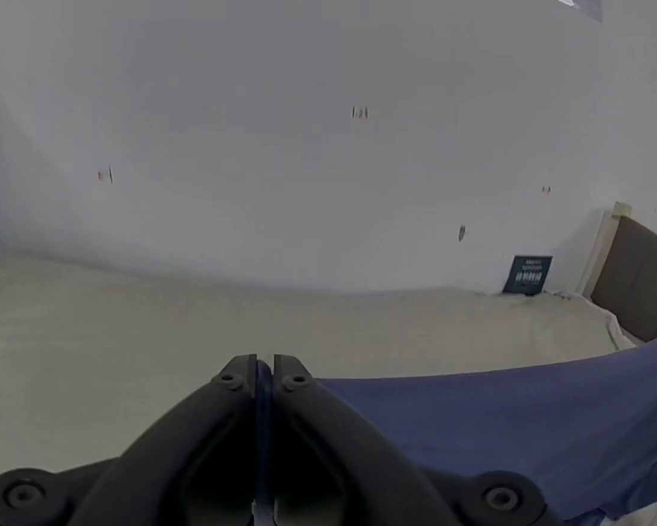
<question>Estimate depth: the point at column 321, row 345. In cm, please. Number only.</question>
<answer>71</answer>
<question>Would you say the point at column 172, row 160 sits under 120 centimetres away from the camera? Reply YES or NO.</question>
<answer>YES.</answer>
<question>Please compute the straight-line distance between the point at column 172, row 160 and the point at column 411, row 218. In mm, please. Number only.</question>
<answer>634</answer>
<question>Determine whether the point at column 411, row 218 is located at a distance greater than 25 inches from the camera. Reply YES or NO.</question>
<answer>YES.</answer>
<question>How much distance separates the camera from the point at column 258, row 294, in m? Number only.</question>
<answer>0.85</answer>
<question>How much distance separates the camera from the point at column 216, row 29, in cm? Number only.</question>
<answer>61</answer>
